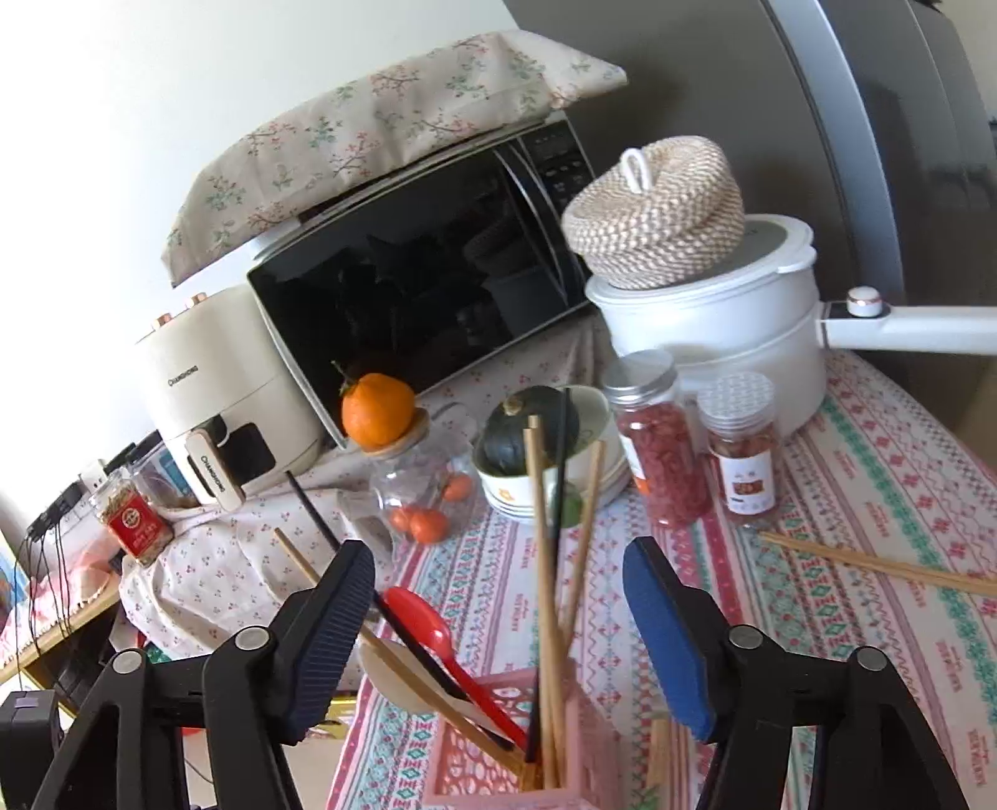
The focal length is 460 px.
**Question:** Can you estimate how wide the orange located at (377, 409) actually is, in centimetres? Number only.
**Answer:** 8.5

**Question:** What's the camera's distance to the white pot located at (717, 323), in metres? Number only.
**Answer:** 0.331

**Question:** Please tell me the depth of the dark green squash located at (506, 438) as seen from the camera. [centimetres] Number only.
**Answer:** 44.1

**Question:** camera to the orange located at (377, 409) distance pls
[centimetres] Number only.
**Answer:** 44.7

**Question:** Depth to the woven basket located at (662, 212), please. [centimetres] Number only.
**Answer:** 29.8

